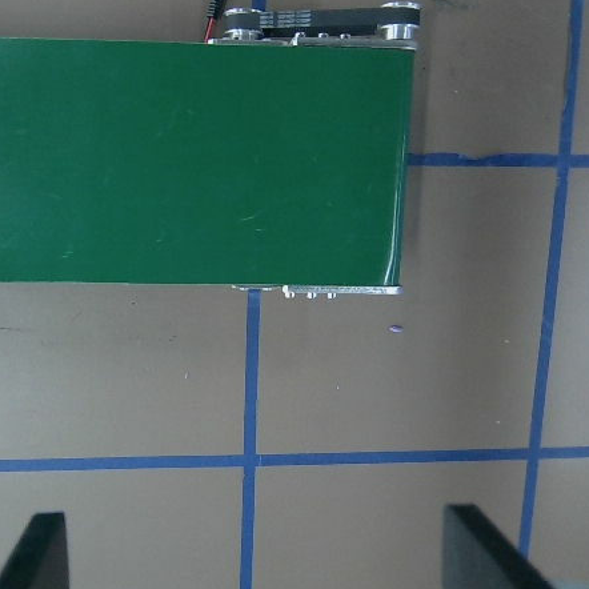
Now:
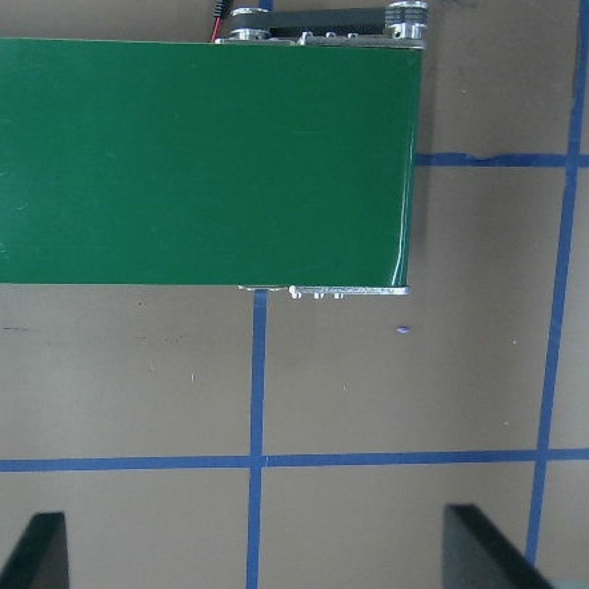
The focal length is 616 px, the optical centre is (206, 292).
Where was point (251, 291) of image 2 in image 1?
[244, 290]
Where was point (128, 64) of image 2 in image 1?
[121, 64]
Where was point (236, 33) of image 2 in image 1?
[229, 34]
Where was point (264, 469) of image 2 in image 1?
[258, 468]
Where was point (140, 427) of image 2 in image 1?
[134, 426]
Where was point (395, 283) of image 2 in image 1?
[387, 282]
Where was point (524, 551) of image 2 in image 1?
[519, 549]
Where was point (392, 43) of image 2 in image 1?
[384, 43]
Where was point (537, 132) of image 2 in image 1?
[529, 132]
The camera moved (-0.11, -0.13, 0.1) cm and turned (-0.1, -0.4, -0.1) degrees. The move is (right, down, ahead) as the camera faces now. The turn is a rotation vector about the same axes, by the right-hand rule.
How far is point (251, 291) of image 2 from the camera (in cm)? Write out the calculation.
Same point in image 1: (244, 290)
Lens distortion: small
Without the rotation = (244, 290) rotated by (0.1, 0.4, 0.1) degrees = (248, 289)
Shift in x = 248 - 251 = -3 px, too small to triangulate
Estimated depth: about 47.2 cm
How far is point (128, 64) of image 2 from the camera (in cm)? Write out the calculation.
Same point in image 1: (121, 64)
Lens distortion: small
Without the rotation = (121, 64) rotated by (0.1, 0.4, 0.1) degrees = (126, 63)
Shift in x = 126 - 128 = -2 px, too small to triangulate
Estimated depth: about 37.5 cm
